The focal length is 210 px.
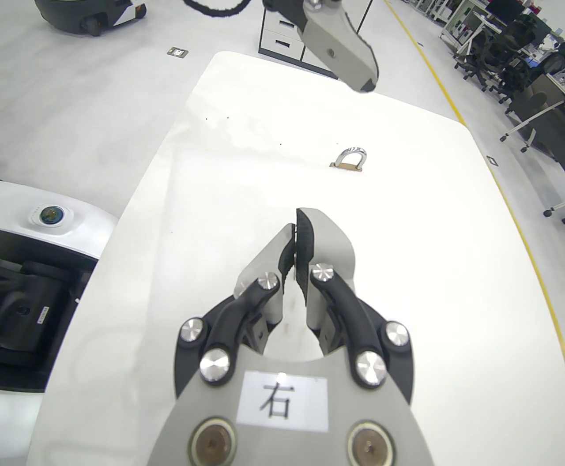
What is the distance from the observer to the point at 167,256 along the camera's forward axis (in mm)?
206

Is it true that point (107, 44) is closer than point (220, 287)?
No

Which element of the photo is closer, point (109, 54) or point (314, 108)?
point (314, 108)

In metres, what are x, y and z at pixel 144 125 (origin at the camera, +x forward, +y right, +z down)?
(1.131, -0.814, -0.541)

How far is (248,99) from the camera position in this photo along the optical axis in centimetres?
35.8

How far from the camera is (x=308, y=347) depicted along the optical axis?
0.633 ft

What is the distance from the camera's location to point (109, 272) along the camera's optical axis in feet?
0.613

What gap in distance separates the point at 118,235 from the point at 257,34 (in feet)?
8.477

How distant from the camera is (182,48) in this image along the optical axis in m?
1.591

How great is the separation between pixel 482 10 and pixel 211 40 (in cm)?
479.7

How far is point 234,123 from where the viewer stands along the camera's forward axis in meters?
0.321

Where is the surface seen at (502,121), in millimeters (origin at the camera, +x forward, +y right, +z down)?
(2673, 2939, -1355)

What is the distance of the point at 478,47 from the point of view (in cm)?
312.8

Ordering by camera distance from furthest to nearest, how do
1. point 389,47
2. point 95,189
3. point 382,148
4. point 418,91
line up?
1. point 389,47
2. point 418,91
3. point 95,189
4. point 382,148

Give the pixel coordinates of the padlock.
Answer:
(348, 161)

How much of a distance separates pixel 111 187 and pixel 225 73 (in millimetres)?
882

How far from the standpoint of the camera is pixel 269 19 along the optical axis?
5.607 ft

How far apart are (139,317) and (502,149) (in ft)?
11.008
